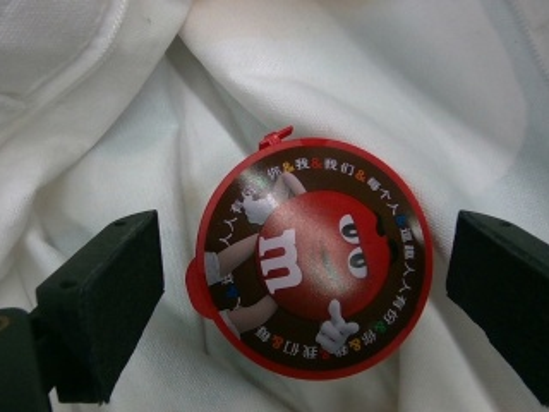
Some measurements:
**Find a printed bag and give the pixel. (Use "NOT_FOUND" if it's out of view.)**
NOT_FOUND

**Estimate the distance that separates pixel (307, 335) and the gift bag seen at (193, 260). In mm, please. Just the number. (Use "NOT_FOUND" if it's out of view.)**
NOT_FOUND

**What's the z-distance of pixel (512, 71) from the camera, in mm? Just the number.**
131

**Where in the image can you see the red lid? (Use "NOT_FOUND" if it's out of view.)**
(314, 258)

